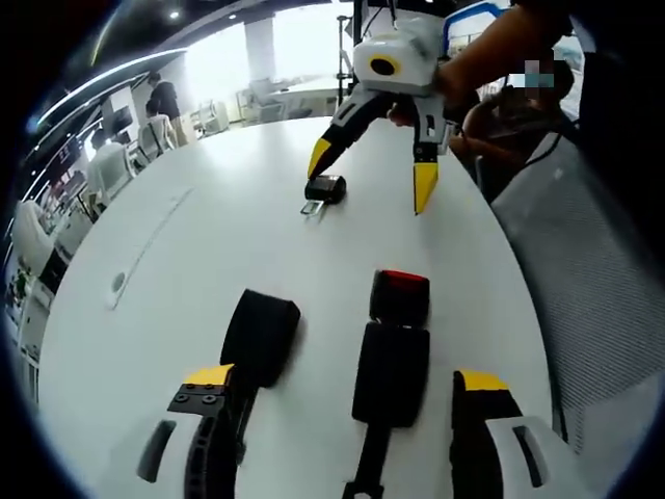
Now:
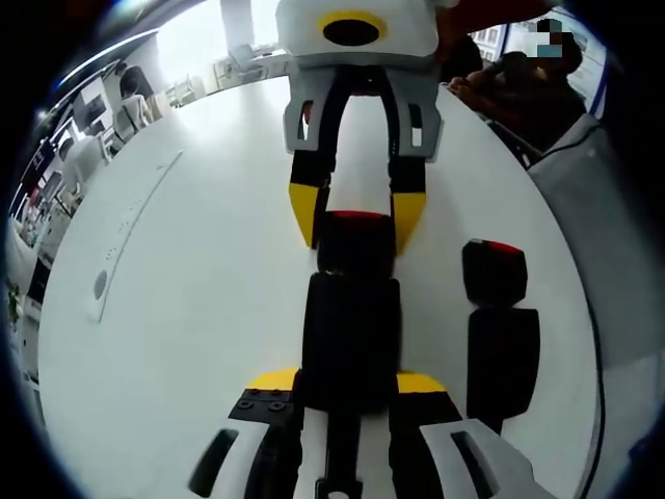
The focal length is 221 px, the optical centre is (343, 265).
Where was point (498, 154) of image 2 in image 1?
[462, 188]
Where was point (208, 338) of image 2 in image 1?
[184, 320]
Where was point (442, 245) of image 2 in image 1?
[366, 270]
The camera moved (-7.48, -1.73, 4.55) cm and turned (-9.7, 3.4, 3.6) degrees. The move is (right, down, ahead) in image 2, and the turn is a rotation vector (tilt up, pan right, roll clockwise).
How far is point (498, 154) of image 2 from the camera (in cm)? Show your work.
Same point in image 1: (462, 188)
Lens distortion: too large to triangulate
Estimated depth ≈ 25.7 cm
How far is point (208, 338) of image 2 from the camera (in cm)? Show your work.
Same point in image 1: (184, 320)
Lens distortion: too large to triangulate
Estimated depth ≈ 13.9 cm
